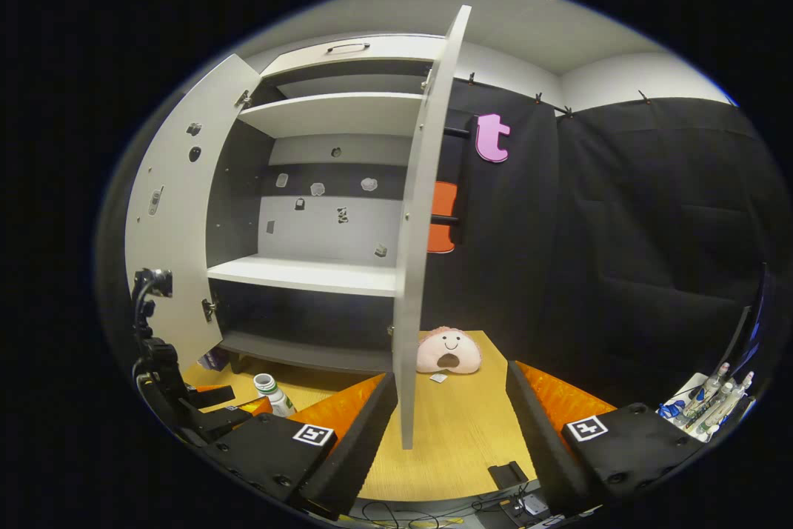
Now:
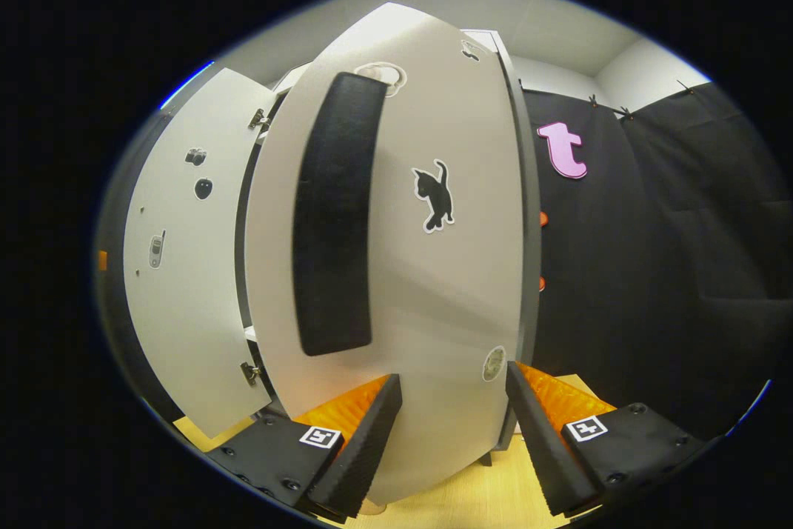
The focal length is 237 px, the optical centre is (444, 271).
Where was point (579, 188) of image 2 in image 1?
[496, 171]
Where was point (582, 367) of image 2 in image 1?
[486, 324]
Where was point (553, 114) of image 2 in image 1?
[490, 106]
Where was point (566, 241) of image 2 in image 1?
[475, 213]
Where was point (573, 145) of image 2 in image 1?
[501, 134]
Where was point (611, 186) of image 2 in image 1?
[527, 172]
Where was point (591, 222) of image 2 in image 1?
[501, 200]
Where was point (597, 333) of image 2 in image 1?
[499, 294]
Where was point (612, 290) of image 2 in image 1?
[515, 259]
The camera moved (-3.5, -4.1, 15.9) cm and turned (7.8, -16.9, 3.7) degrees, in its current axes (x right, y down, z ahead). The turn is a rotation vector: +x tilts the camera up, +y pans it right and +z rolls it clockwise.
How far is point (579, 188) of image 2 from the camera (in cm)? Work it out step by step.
Match in image 1: (496, 171)
Lens distortion: too large to triangulate
Depth ≈ 73.1 cm
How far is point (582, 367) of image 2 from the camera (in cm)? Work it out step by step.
Match in image 1: (486, 324)
Lens distortion: too large to triangulate
Depth ≈ 76.7 cm
